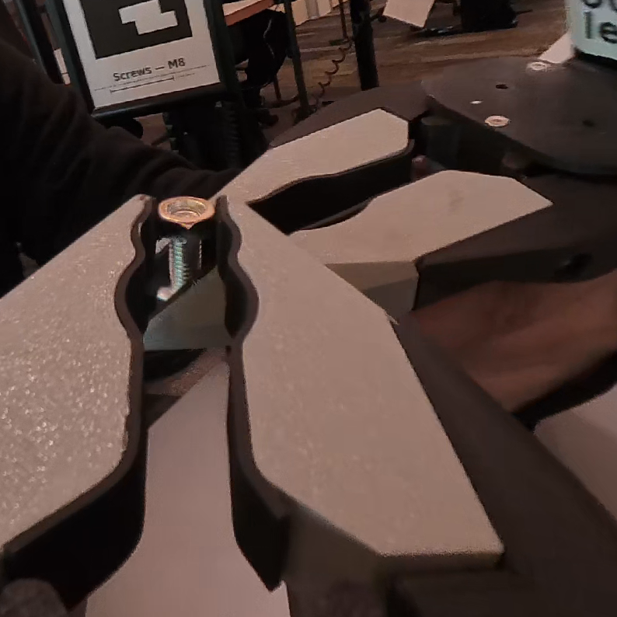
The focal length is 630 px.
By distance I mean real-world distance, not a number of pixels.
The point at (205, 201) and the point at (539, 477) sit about 9 cm from each other.
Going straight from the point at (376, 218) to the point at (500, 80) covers 8 cm.
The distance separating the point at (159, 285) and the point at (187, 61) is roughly 77 cm.
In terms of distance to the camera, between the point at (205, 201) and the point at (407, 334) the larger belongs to the point at (205, 201).
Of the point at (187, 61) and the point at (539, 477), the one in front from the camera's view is the point at (539, 477).
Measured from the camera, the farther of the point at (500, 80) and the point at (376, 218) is the point at (500, 80).
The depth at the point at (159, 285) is 14 cm.
